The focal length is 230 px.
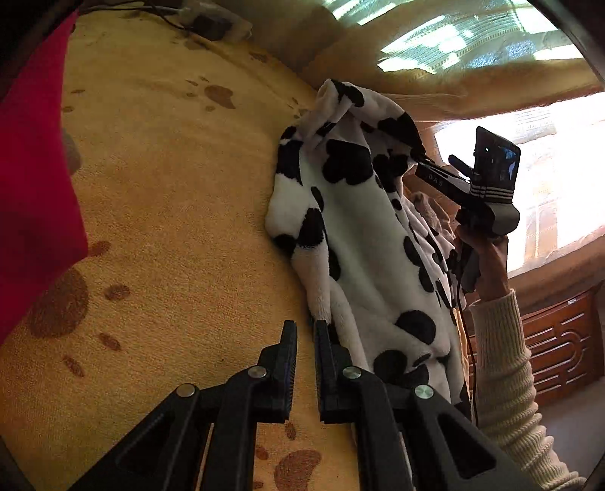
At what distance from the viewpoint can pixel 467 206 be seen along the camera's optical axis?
8.45 inches

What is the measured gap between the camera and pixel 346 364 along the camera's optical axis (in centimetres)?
8.8

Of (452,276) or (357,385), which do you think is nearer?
(357,385)

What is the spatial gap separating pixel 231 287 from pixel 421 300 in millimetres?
144

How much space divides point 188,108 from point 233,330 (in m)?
0.185

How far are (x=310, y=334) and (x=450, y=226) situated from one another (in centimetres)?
51.6

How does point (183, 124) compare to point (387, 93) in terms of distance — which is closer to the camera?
point (183, 124)

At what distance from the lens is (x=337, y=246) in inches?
7.61

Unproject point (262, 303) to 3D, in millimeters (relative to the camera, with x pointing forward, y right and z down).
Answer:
(145, -27, 23)

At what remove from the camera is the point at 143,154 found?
0.366 feet

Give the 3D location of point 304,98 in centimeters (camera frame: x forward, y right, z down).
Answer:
(32.6, -0.1, -29.3)

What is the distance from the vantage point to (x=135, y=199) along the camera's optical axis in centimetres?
10.3

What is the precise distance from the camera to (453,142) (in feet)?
1.308

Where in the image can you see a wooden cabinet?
(559, 340)

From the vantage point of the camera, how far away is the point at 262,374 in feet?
0.262

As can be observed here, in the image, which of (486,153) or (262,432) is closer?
(262,432)

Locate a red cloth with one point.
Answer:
[34, 189]

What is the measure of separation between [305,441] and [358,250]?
0.155 m

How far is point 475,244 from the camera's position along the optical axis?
0.721ft
